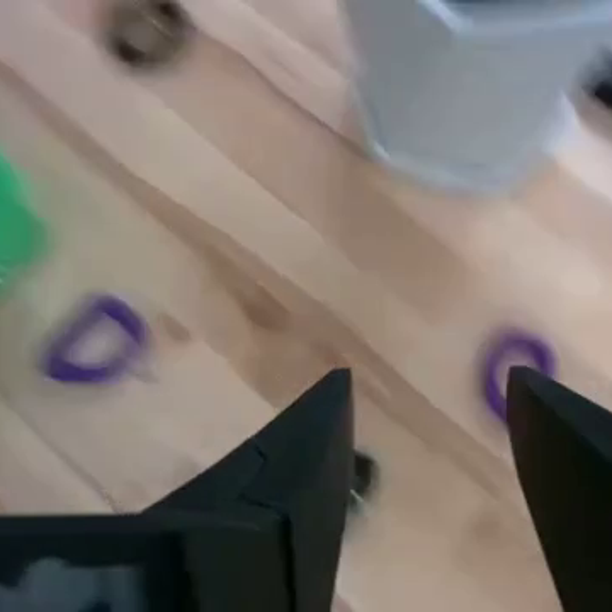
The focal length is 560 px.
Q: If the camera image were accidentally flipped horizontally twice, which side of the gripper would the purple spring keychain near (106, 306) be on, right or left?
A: left
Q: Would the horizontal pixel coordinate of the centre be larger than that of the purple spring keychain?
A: yes
